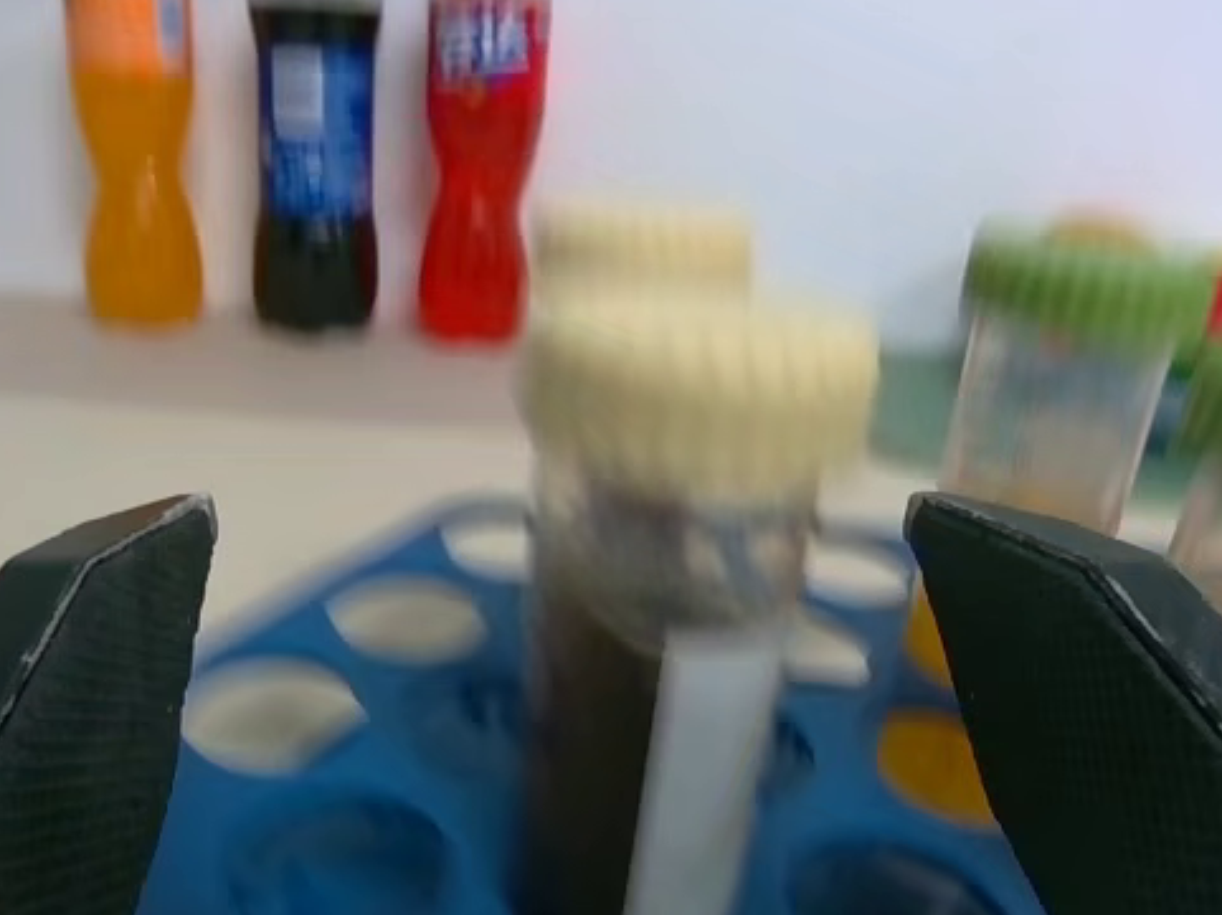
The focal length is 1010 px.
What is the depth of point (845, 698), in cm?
17.5
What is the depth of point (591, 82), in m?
0.546
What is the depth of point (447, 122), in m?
0.514
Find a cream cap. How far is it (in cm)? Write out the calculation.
Location: (701, 394)
Endpoints: (522, 371), (868, 419)
Size in pixels = sqrt((868 - 522)^2 + (419 - 371)^2) = 349 px
Real size: about 3.7 cm
Distance = focal length * real size / size in pixels = 1010 * 3.7 / 349 = 10.7 cm
